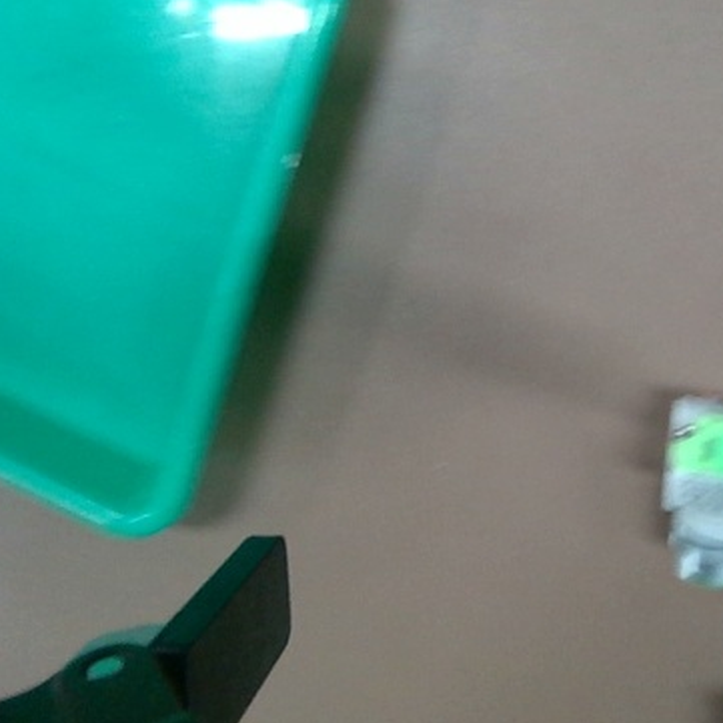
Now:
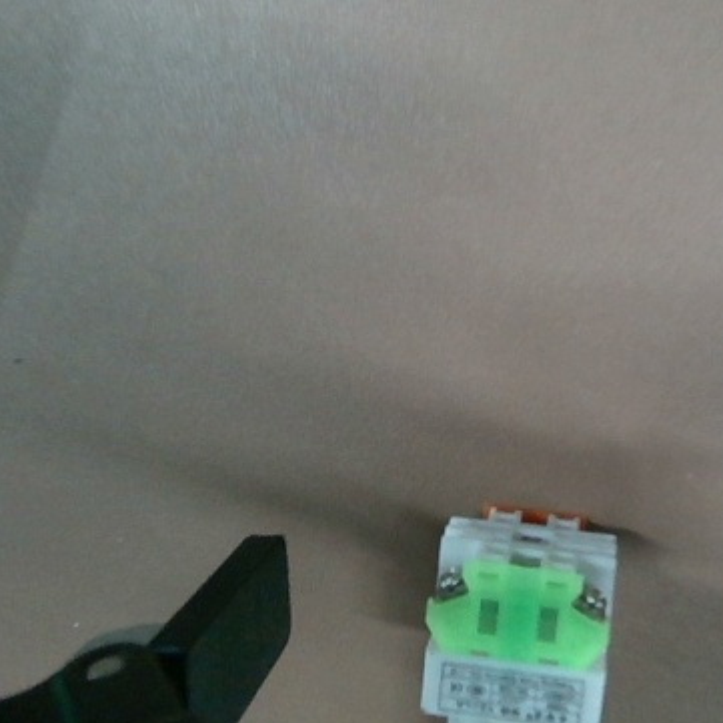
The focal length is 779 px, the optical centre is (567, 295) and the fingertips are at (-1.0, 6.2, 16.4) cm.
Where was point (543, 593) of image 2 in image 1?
out of view
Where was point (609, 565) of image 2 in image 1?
out of view
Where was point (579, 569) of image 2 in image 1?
out of view
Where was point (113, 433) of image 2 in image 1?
[465, 352]
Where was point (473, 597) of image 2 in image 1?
[698, 439]
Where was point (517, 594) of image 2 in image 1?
out of view
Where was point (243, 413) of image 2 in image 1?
[548, 338]
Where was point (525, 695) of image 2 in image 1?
out of view
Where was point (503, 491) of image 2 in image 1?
[710, 382]
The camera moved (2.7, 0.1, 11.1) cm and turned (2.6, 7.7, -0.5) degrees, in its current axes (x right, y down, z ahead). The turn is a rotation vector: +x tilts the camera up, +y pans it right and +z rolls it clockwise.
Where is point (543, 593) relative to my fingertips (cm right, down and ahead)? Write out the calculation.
In image 1: out of view, so can't triangulate
Depth by eye ≈ 15.5 cm
Right of the camera = (x − centre x) × depth ÷ focal length = (543 − 567) × 15.5 ÷ 779 = -0.5 cm
Down from the camera = (y − centre y) × depth ÷ focal length = (593 − 295) × 15.5 ÷ 779 = 5.9 cm
From the fingertips = (right, down, depth) − fingertips = (-0.5, 5.9, 15.5) − (-1.0, 6.2, 16.4) = (0.5, -0.3, -0.9) cm
Between the fingers? yes
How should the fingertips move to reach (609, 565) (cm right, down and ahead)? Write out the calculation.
In image 1: out of view, so can't triangulate
Depth by eye ≈ 16.0 cm
Right of the camera = (x − centre x) × depth ÷ focal length = (609 − 567) × 16.0 ÷ 779 = 0.9 cm
Down from the camera = (y − centre y) × depth ÷ focal length = (565 − 295) × 16.0 ÷ 779 = 5.5 cm
From the fingertips = (right, down, depth) − fingertips = (0.9, 5.5, 16.0) − (-1.0, 6.2, 16.4) = (1.9, -0.7, -0.4) cm
Between the fingers? yes
